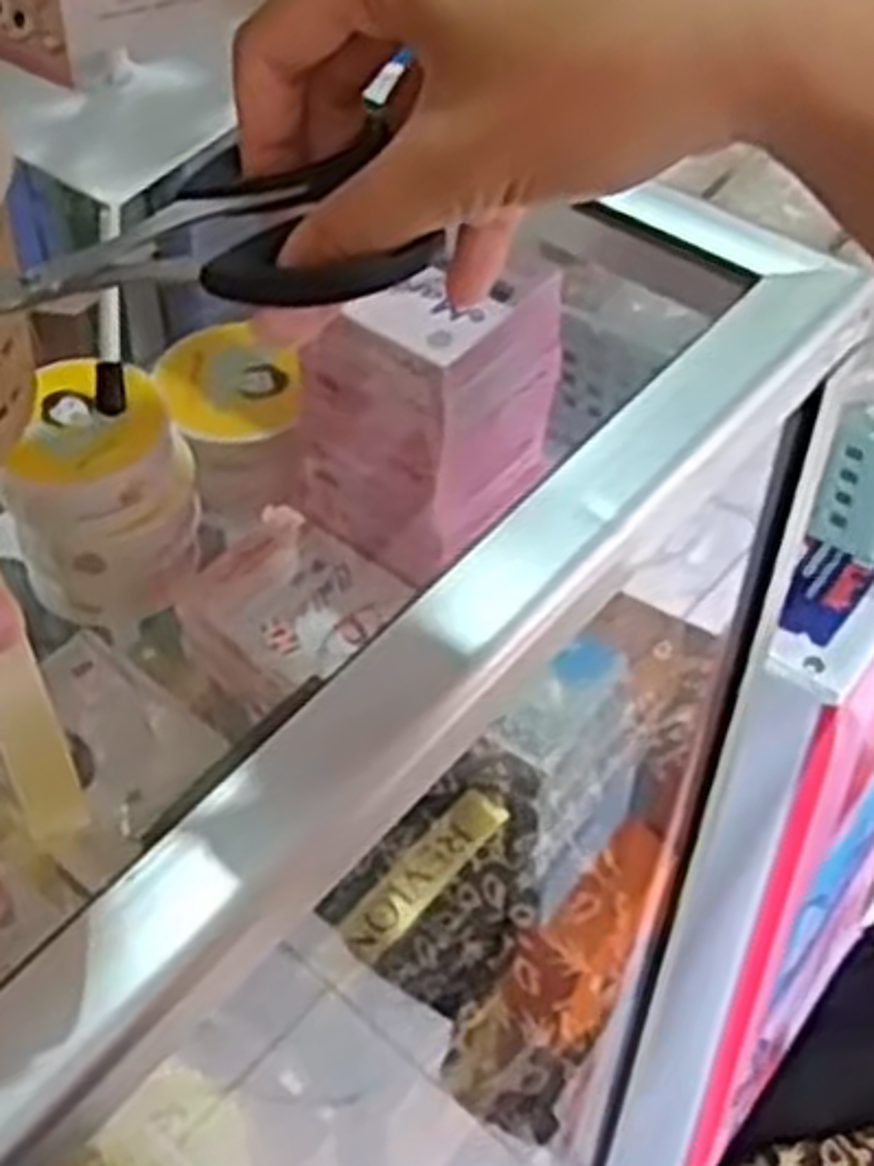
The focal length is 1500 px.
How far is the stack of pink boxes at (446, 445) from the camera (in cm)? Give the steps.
Edges: (424, 276), (424, 587)
Physical size ≈ 12.7 cm
Size in pixels = 587 - 276 = 311 px
Distance = focal length · physical size / size in pixels = 1500 · 12.7 / 311 = 61.3 cm
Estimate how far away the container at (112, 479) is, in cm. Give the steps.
Edges: (95, 360), (95, 628)
Physical size ≈ 11.8 cm
Size in pixels = 628 - 360 = 268 px
Distance = focal length · physical size / size in pixels = 1500 · 11.8 / 268 = 66.0 cm
